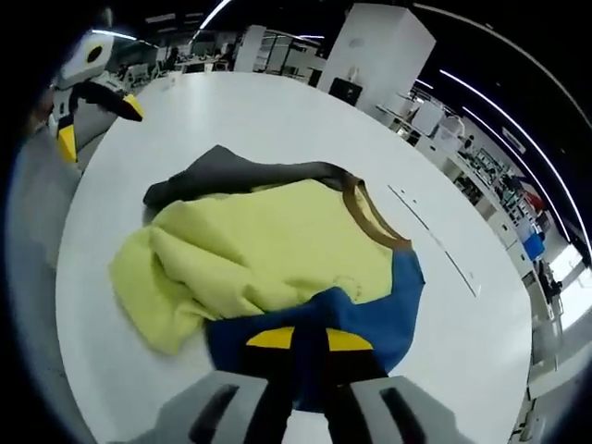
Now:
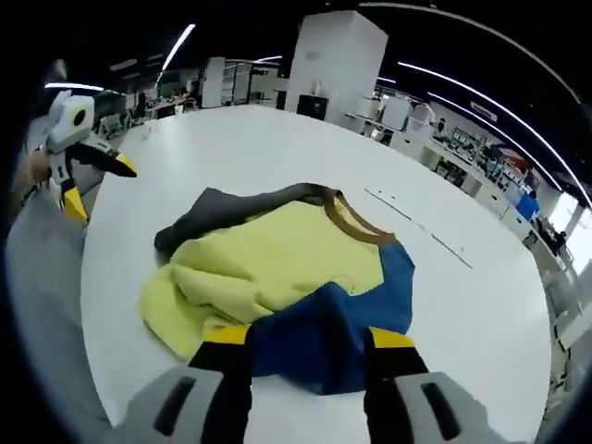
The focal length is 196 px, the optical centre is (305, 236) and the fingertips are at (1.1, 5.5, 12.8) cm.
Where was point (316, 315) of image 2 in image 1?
[312, 323]
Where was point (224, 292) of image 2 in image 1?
[207, 274]
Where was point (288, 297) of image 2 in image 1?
[283, 294]
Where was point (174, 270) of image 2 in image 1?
[153, 234]
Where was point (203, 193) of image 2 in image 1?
[211, 150]
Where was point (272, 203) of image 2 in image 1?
[287, 176]
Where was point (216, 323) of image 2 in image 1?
[192, 310]
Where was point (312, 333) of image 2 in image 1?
[304, 344]
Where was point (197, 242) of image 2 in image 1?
[186, 205]
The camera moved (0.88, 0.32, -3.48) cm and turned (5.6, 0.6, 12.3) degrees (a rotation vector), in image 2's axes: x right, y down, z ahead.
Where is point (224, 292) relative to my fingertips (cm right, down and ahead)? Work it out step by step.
Match in image 1: (207, 274)
Lens distortion: small
Without the rotation = (207, 274) rotated by (-5.6, -0.6, -12.3) degrees = (214, 316)
Disparity in y = 316 - 292 = 24 px
Pixels from centre = 316 - 236 = 80 px
Depth = (focal length * move down - pixels from centre * move ahead) / disparity = (196 * 0.32 - 80 * (-3.48)) / 24 = (62.72 - (-278.4)) / 24 = 341.12 / 24 = 14.2 cm
Right of the camera ~ -6.5 cm
Down from the camera ~ 4.5 cm
Offset = (right, down, depth) - fingertips = (-6.5, 4.5, 14.2) - (1.1, 5.5, 12.8) = (-7.6, -1.0, 1.4) cm
Would the fingertips close on that exact spot? no
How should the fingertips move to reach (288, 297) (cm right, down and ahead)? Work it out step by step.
Match in image 1: (283, 294)
Lens distortion: small
Without the rotation = (283, 294) rotated by (-5.6, -0.6, -12.3) degrees = (296, 319)
Disparity in y = 319 - 297 = 22 px
Pixels from centre = 319 - 236 = 83 px
Depth = (focal length * move down - pixels from centre * move ahead) / disparity = (196 * 0.32 - 83 * (-3.48)) / 22 = (62.72 - (-288.84)) / 22 = 351.56 / 22 = 16.0 cm
Right of the camera ~ -1.5 cm
Down from the camera ~ 5.1 cm
Offset = (right, down, depth) - fingertips = (-1.5, 5.1, 16.0) - (1.1, 5.5, 12.8) = (-2.6, -0.4, 3.2) cm
Would the fingertips close on that exact spot? no
